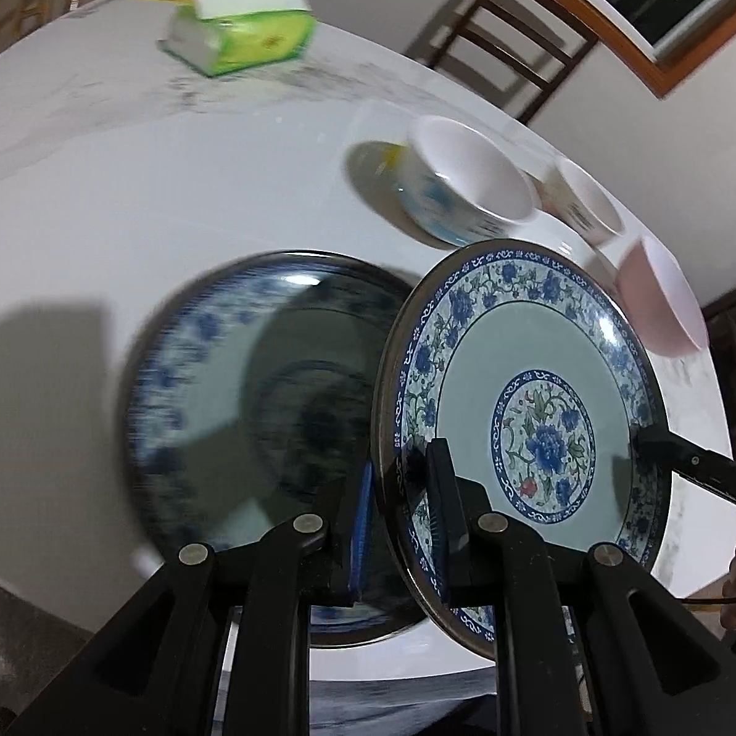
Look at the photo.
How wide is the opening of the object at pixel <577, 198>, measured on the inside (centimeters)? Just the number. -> 10.9
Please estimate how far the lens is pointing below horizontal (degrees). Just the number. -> 58
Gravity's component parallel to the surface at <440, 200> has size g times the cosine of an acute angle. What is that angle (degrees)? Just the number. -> 8
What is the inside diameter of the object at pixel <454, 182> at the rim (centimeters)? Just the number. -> 10.8
